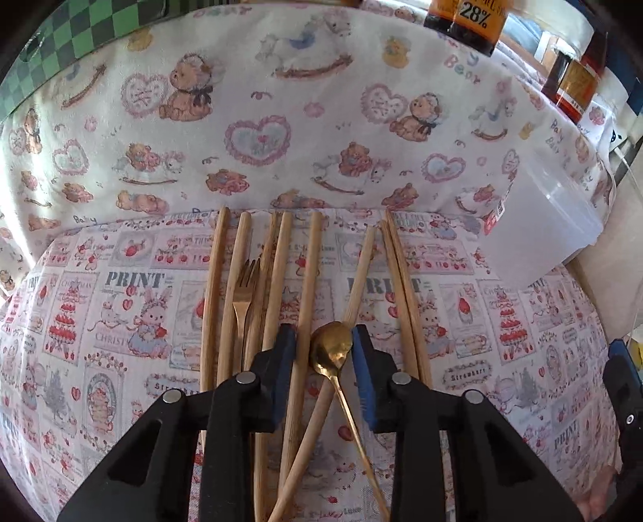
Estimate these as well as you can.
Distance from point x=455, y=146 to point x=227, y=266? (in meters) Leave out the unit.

0.176

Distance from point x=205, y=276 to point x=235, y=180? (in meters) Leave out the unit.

0.065

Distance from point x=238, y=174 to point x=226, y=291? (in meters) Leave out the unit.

0.073

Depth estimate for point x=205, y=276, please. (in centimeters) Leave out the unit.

14.5

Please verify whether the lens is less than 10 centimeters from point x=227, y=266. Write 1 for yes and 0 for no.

0

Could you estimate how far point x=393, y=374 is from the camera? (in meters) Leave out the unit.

0.079

